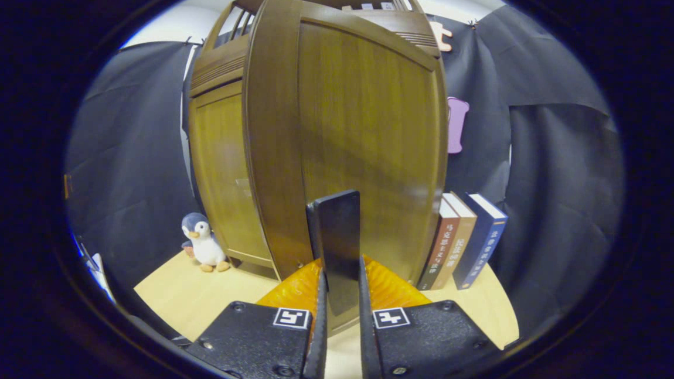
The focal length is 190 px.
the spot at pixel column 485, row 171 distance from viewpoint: 76.1 centimetres
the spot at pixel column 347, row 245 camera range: 12.1 centimetres
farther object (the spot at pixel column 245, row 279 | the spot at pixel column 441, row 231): the spot at pixel column 245, row 279
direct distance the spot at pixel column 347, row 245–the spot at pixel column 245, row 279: 55.9 centimetres
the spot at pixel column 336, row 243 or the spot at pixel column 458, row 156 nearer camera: the spot at pixel column 336, row 243
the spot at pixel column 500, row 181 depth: 73.9 centimetres
